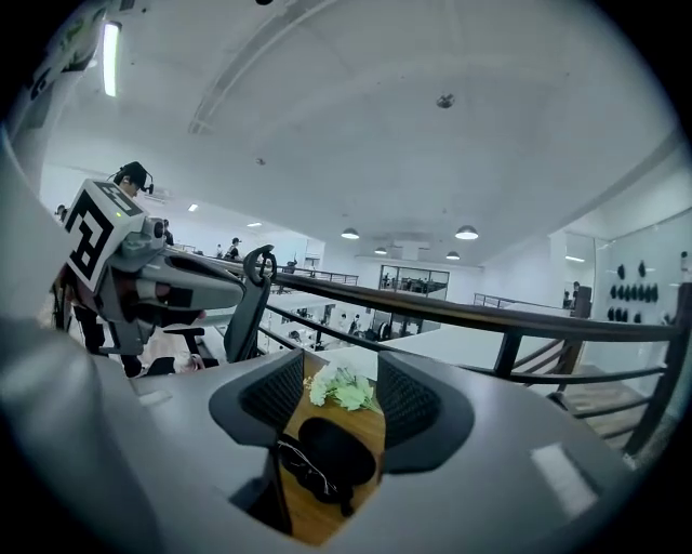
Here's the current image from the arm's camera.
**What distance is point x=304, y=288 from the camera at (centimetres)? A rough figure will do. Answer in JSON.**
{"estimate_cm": 82}

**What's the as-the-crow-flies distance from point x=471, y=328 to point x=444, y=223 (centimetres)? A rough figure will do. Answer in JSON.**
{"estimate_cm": 480}

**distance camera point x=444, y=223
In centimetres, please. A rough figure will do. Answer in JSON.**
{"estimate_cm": 421}

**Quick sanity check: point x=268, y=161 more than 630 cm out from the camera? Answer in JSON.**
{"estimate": false}

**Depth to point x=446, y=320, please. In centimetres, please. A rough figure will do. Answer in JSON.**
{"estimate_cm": 50}

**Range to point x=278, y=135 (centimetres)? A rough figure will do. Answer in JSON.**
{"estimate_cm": 228}

